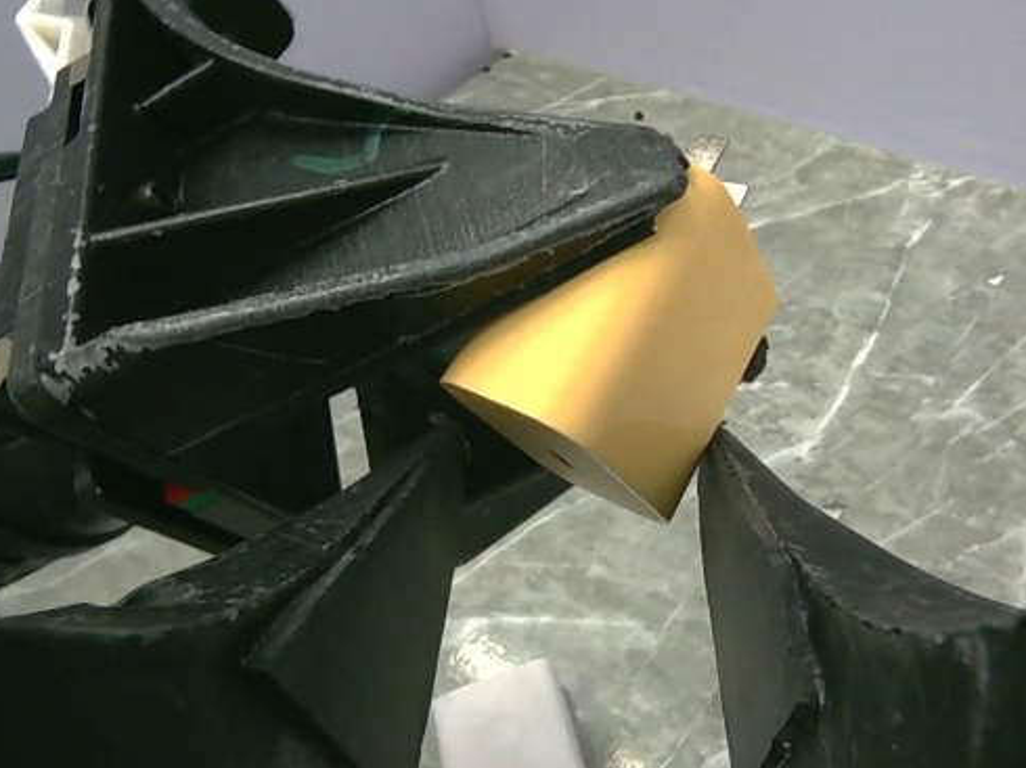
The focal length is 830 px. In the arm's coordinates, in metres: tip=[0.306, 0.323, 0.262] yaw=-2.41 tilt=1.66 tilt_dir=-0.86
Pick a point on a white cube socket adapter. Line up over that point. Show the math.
White cube socket adapter: at (514, 766)
Spot straight below the gripper: (576, 447)
Offset right in the picture ≈ -0.070 m
Offset up in the picture ≈ 0.017 m (measured parallel to the ground, though from here the point appears below the landing spot)
Picture right, in the arm's axes = (cos(yaw), sin(yaw)) = (cos(-2.41), sin(-2.41)) = (-0.744, -0.668)
Picture up, in the arm's axes = (-sin(yaw), cos(yaw)) = (0.668, -0.744)
Move = offset right × picture right + offset up × picture up = -0.070 × (-0.744, -0.668) + 0.017 × (0.668, -0.744) = (0.063, 0.034) m
Target = tip + move = (0.306, 0.323) + (0.063, 0.034) = (0.369, 0.357) m
Distance to move = √(0.063² + 0.034²) = 0.072 m
Lined up before the move (within 0.02 m)? 0.072 ≥ 0.02, so no
